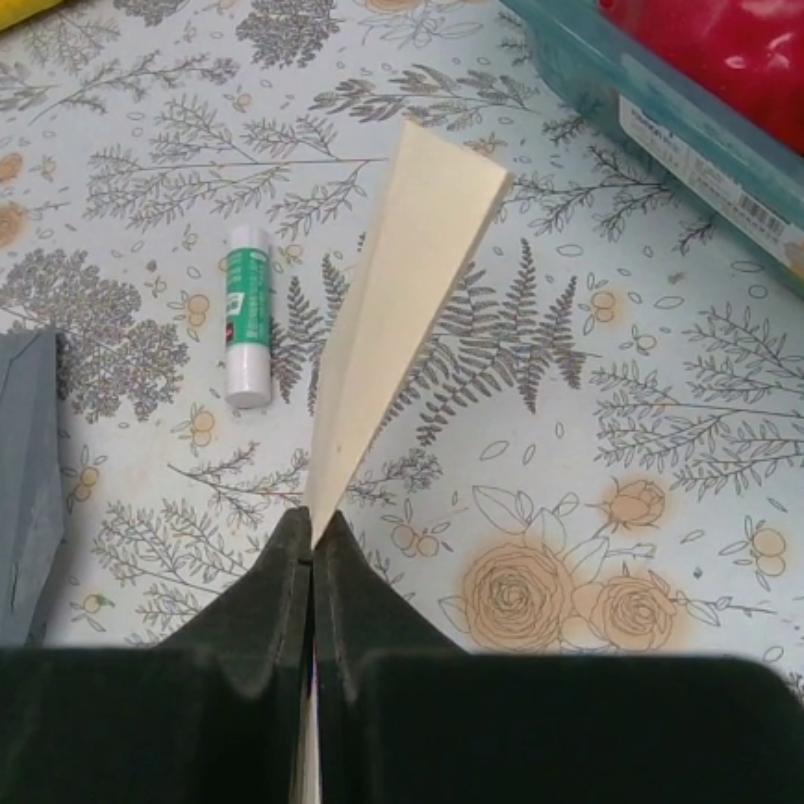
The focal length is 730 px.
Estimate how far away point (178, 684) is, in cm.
3.3
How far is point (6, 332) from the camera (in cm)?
37.8
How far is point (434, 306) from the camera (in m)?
0.105
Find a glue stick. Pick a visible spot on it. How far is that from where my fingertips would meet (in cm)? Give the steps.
Where the fingertips would meet: pixel (314, 526), depth: about 14.9 cm
Glue stick: pixel (249, 262), depth: about 32.6 cm
Forward = object depth - fingertip depth = 32.6 - 14.9 = 17.7 cm
Right of the fingertips: about -3.1 cm
Down from the fingertips: about -9.5 cm
Distance = sqrt(forward^2 + right^2 + down^2) = sqrt(17.7^2 + (-3.1)^2 + (-9.5)^2) = 20.3 cm
